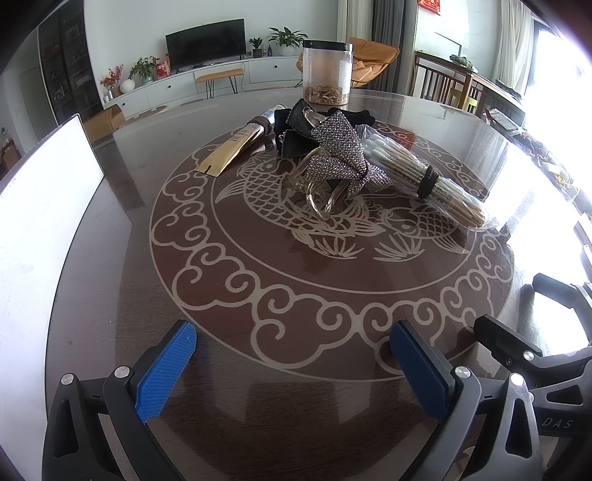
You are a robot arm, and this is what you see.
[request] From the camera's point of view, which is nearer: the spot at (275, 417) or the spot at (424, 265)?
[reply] the spot at (275, 417)
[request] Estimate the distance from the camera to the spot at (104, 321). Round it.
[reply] 11 cm
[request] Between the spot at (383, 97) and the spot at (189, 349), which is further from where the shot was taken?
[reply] the spot at (383, 97)
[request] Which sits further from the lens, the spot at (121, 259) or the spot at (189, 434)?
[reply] the spot at (121, 259)
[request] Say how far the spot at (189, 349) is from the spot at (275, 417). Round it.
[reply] 5 cm
